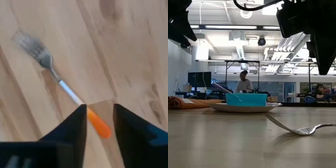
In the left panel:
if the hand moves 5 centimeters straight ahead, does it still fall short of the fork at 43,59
yes

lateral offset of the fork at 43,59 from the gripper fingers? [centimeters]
Looks like 7.1 centimeters left.

